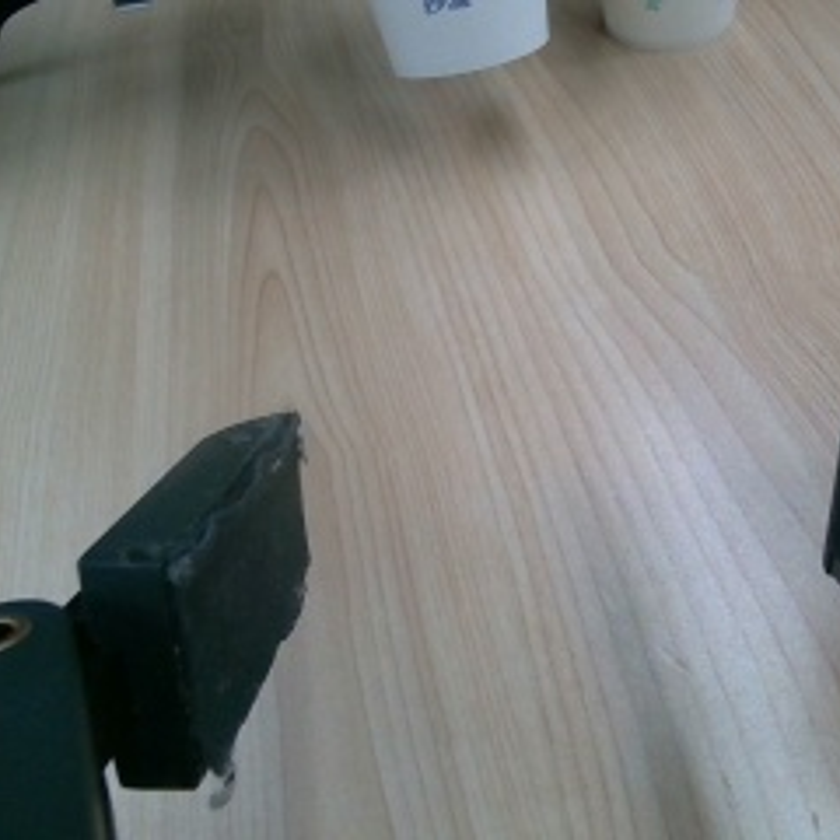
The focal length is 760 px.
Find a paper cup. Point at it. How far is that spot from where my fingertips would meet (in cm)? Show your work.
Where the fingertips would meet: pixel (566, 463), depth ≈ 11.2 cm
Paper cup: pixel (449, 36), depth ≈ 23.6 cm
Forward = object depth - fingertip depth = 23.6 - 11.2 = 12.4 cm
Right of the fingertips ≈ -2.6 cm
Down from the fingertips ≈ -12.5 cm
Total distance = √(forward² + right² + down²) = √(12.4² + (-2.6)² + (-12.5)²) = 17.8 cm
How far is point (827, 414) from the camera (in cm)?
20.1
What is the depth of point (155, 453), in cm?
22.1
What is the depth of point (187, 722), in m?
0.068
